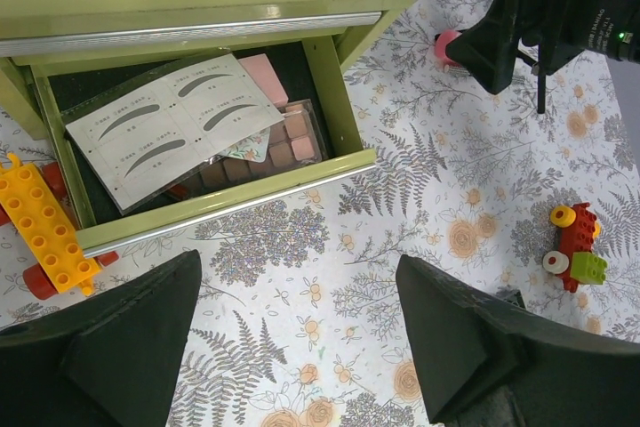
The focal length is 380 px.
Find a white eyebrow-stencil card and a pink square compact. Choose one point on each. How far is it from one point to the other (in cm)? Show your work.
White eyebrow-stencil card: at (165, 120), depth ≈ 29.9 cm
Pink square compact: at (263, 75), depth ≈ 34.5 cm
Offset in the image plane ≈ 8.9 cm
Depth offset = 34.5 - 29.9 = 4.6 cm
Straight-line distance = sqrt(offset in the image plane^2 + depth offset^2) = sqrt(8.9^2 + 4.6^2) = 10.0 cm
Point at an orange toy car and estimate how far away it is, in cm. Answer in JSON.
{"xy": [36, 227], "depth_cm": 27.6}
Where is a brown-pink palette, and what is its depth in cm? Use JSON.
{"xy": [276, 151], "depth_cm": 34.1}
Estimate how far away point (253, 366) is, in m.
0.348
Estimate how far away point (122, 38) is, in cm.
21.1
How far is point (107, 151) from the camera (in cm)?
28.6
